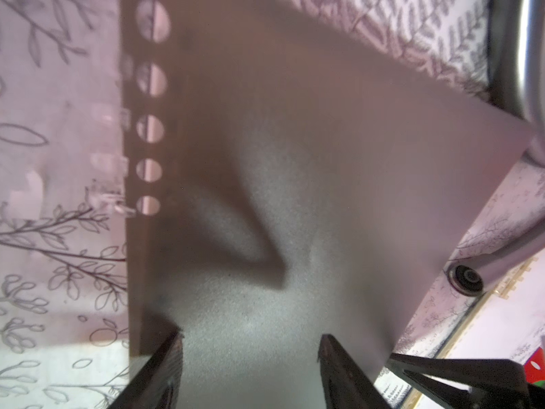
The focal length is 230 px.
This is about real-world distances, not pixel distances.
Measure how far the point at <249, 308> and the point at <97, 209> are from each other.
roughly 74 millimeters
Which lies at the greater depth: the point at <97, 209> or the point at <485, 276>?
the point at <485, 276>
Tell me how far into the scene the point at <249, 308> sits, measured from the camera.
roughly 106 millimeters
Guess how far the point at <251, 383> is from the lens.
roughly 128 millimeters
Looking at this photo, what's the depth of the point at <130, 264>?
roughly 75 millimeters
Tell me how far into the scene the point at <130, 153> sits, measured from the camera.
roughly 64 millimeters
